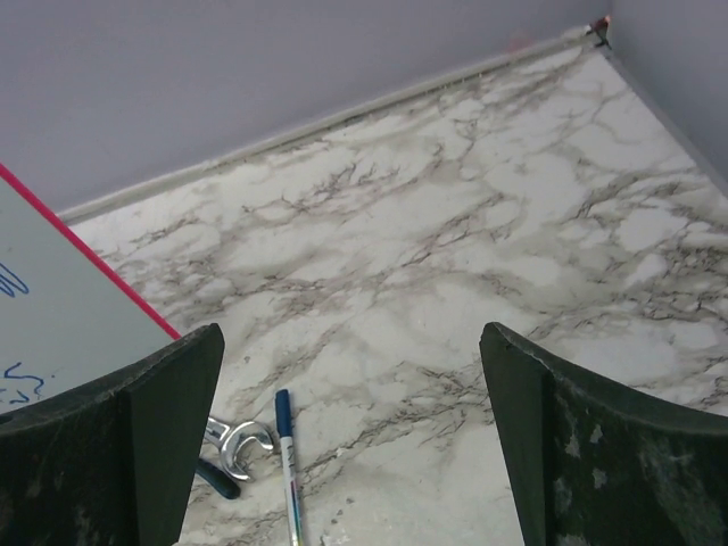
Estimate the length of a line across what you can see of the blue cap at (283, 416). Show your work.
Real span ≈ 4.0 cm
Edges: (283, 389), (283, 436)
Span in pixels = 436 - 389 = 47 px
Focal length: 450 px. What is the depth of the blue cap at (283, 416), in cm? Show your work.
Distance = focal length * real span / span in pixels = 450 * 4.0 / 47 = 38.3 cm
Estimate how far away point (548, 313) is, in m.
0.38
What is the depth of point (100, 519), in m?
0.08
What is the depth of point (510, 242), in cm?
42.0
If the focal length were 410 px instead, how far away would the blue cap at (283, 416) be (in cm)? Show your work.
Distance = focal length * real span / span in pixels = 410 * 4.0 / 47 = 34.9 cm
